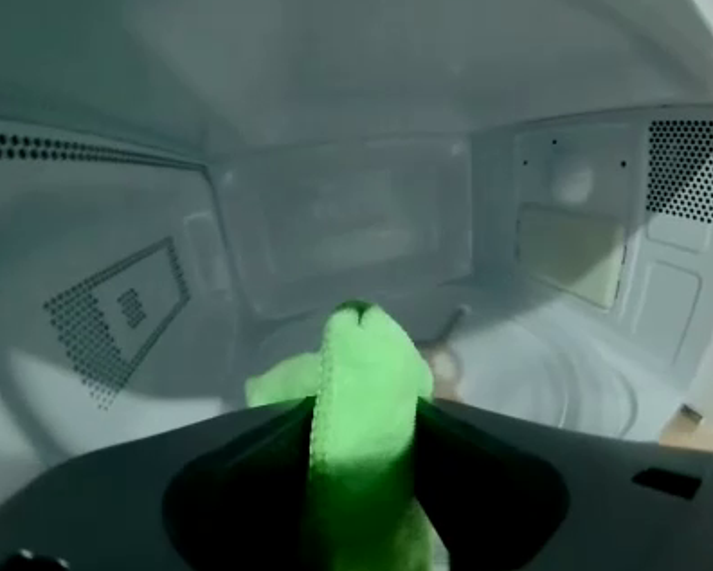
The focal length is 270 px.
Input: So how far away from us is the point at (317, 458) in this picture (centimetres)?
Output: 8 cm from the camera.
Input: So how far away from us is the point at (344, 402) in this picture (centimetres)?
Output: 9 cm from the camera.
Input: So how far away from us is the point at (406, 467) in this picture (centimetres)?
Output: 8 cm from the camera.
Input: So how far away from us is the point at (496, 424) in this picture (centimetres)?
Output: 7 cm from the camera.
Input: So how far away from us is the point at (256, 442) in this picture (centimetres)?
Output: 7 cm from the camera.
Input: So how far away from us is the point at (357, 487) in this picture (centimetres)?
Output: 8 cm from the camera.
